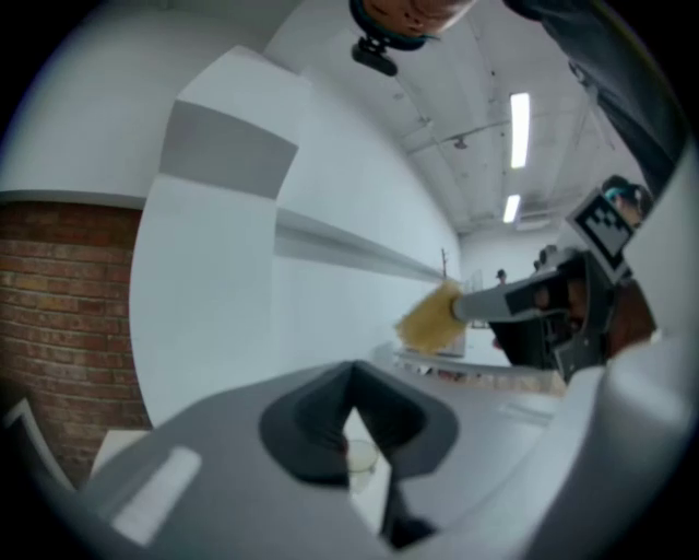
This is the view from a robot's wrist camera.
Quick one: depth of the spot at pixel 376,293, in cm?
120.1 cm.
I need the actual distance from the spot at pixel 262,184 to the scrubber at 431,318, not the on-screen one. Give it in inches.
23.3 in.
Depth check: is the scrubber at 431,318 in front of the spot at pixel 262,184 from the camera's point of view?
Yes.
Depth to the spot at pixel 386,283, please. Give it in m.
1.317 m.
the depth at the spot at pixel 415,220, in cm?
161.3 cm.
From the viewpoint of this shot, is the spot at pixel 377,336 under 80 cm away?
No.
